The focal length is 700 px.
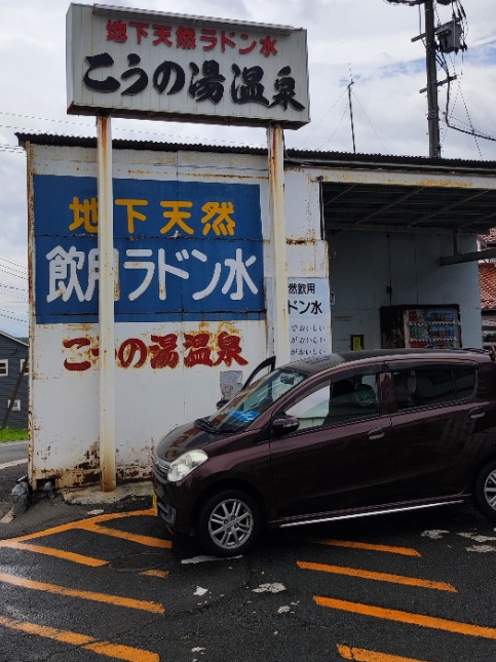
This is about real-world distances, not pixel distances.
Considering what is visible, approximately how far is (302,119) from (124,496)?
225 inches

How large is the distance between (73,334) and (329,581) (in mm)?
4909

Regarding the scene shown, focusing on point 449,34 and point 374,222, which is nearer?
point 374,222

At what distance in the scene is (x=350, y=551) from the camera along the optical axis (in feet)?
22.1

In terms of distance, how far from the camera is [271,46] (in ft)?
32.5

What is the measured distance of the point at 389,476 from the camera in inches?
274

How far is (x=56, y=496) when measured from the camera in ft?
30.2

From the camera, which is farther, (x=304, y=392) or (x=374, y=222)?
(x=374, y=222)

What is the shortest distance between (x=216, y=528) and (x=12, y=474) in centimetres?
672

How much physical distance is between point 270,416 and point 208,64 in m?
5.37

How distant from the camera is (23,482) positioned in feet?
30.0

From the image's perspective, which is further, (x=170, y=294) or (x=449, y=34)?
(x=449, y=34)

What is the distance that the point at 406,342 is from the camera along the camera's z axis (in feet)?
53.3

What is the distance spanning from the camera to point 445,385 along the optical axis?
734 cm

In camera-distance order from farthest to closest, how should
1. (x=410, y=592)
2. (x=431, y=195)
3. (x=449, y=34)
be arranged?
(x=449, y=34) > (x=431, y=195) > (x=410, y=592)

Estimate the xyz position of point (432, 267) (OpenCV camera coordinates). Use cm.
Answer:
(446, -157, 1724)

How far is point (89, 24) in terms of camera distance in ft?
29.4

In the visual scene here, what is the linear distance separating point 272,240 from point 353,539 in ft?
15.4

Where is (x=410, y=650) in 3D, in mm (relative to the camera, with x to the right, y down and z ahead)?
(1025, 2014, 4794)

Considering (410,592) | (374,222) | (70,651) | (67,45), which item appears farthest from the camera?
(374,222)

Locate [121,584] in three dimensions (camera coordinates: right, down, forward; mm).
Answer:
(-1067, 2109, 6120)

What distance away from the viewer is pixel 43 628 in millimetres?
5254

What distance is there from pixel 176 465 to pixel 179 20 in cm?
617
